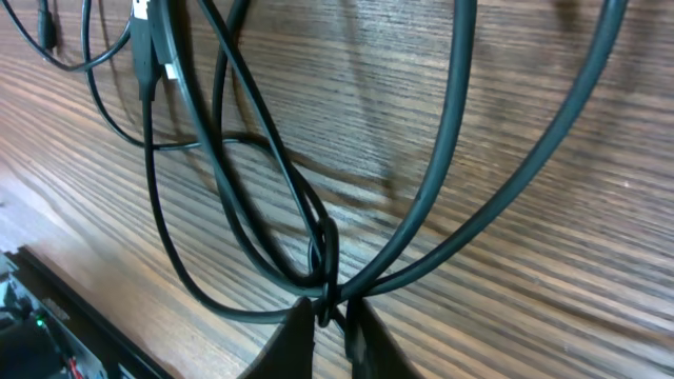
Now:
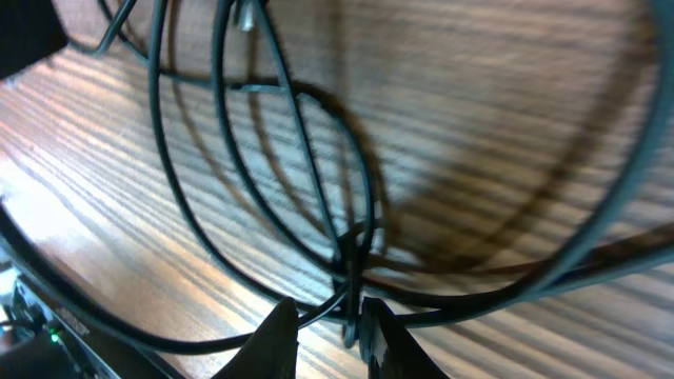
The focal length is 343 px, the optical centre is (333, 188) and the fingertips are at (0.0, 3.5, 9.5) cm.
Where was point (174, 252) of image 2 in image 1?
[141, 246]
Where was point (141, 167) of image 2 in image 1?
[111, 176]
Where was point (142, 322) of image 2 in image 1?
[119, 313]
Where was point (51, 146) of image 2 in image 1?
[44, 160]
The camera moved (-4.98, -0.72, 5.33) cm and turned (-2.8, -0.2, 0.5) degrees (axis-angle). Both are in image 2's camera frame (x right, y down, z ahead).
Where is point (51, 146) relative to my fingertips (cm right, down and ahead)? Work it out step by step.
Match in image 1: (44, 160)
Lens distortion: small
Without the rotation = (44, 160) rotated by (2.8, 0.2, -0.5) degrees = (44, 146)
Disparity in x = 44 - 51 = -7 px, too small to triangulate
Estimated depth ≈ 23.0 cm
Right of the camera ≈ -19.2 cm
Down from the camera ≈ -2.9 cm
From the fingertips = (right, down, depth) - fingertips = (-19.2, -2.9, 23.0) - (0.0, 3.5, 9.5) = (-19.2, -6.4, 13.5) cm
Would closing now pinch that exact spot? no
